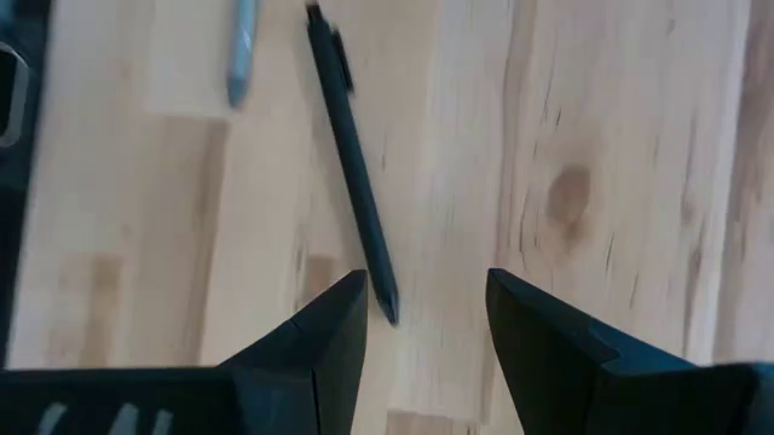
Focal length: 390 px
Prompt: Which gripper-frame move puts the fingers right at the black pen @ (351, 157)?
Response: left 29 millimeters, up 21 millimeters and forward 73 millimeters

